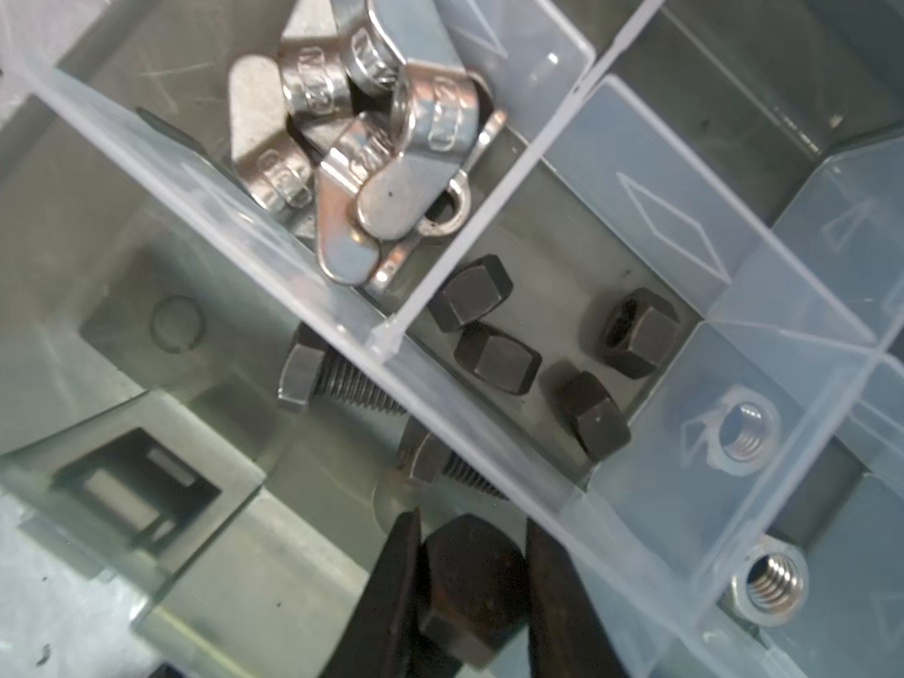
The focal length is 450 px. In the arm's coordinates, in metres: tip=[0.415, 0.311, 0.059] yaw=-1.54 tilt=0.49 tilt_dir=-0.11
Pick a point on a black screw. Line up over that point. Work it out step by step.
Black screw: pixel (473, 590)
Going straight down, the gripper lands at: (470, 536)
Gap right in the image ≈ 0.000 m
Gap up in the image ≈ -0.002 m
Image right, in the arm's axes = (cos(yaw), sin(yaw)) = (cos(-1.54), sin(-1.54)) = (0.031, -1.000)
Image up, in the arm's axes = (-sin(yaw), cos(yaw)) = (1.000, 0.031)
Move = gap right × image right + gap up × image up = 0.000 × (0.031, -1.000) + (-0.002) × (1.000, 0.031) = (-0.002, 0.000) m
New position = tip + move = (0.415, 0.311) + (-0.002, 0.000) = (0.413, 0.311) m
Length of the move = √((-0.002)² + 0.000²) = 0.002 m
Lined up to begin with (within 0.02 m)? 0.002 < 0.02, so yes
